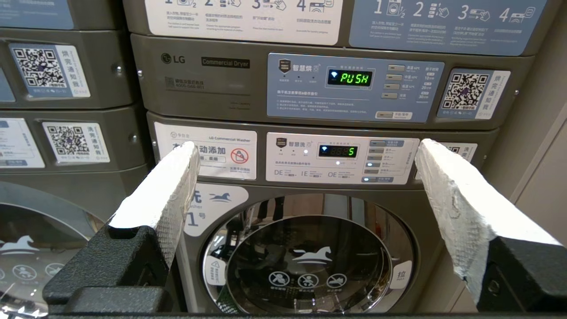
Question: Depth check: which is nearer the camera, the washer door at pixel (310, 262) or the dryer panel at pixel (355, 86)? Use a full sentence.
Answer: In this photo, of the washer door at pixel (310, 262) and the dryer panel at pixel (355, 86), the one closer to the camera is the dryer panel.

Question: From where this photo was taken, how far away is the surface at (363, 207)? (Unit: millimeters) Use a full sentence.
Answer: The scene depth at the surface at (363, 207) is 607 mm.

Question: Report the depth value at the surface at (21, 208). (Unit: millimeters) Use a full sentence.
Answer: From the lens, the surface at (21, 208) is about 616 mm away.

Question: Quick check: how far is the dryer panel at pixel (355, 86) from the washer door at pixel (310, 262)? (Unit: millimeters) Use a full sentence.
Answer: The straight-line distance between the dryer panel at pixel (355, 86) and the washer door at pixel (310, 262) is 442 mm.

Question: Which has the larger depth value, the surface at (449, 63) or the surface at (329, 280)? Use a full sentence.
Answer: Given the surface at (449, 63) and the surface at (329, 280), the farther one from the lens is the surface at (329, 280).

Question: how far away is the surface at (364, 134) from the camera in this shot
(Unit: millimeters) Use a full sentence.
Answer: Looking through the camera, the surface at (364, 134) is about 509 mm away.

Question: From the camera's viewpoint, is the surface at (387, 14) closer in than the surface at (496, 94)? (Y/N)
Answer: Y

